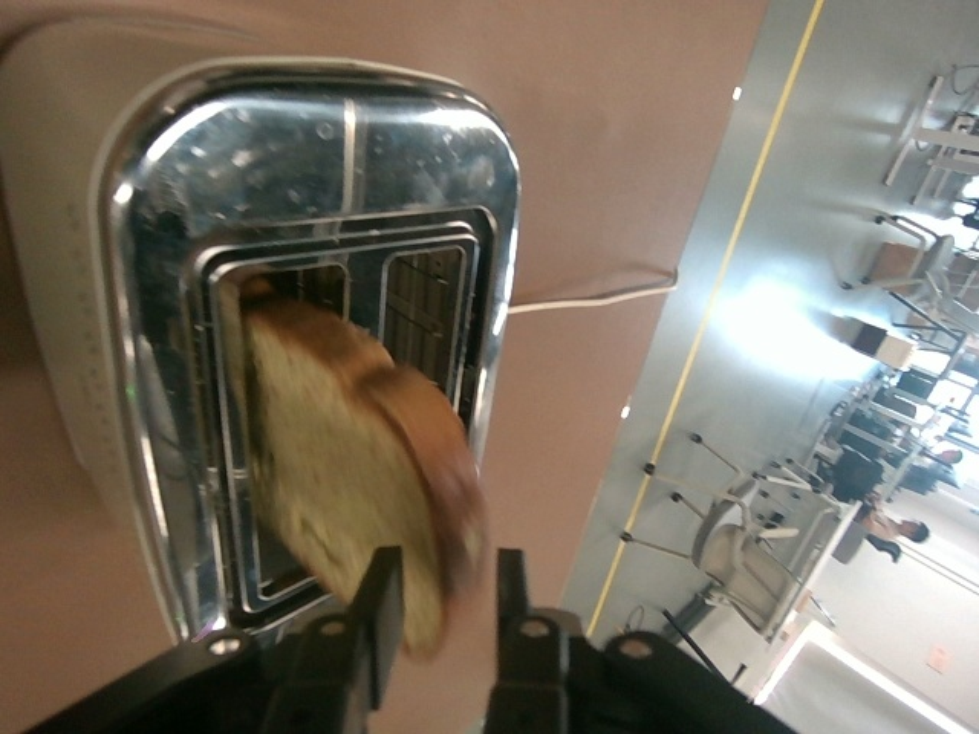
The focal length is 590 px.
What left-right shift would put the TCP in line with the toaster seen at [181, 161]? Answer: 70 millimetres to the left, more or less.
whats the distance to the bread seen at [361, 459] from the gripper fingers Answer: 43 millimetres in a straight line.
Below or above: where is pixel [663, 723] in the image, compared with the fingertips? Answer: Pixel [663, 723] appears below the fingertips in the image.
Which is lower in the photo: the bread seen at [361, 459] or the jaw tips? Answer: In the photo, the jaw tips appear lower than the bread seen at [361, 459].
